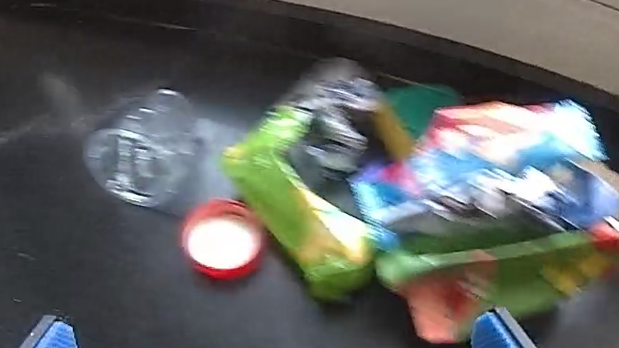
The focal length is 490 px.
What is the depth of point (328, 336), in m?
0.283
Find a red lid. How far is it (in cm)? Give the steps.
Pixel: (222, 248)
Edge pixels: (202, 203), (244, 277)
Apparent size = √((244 − 202)² + (277 − 203)²) = 85 px
Actual size ≈ 5.8 cm
Depth = focal length × actual size ÷ apparent size = 490 × 5.8 ÷ 85 = 33.4 cm
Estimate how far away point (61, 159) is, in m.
0.388
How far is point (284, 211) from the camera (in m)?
0.295
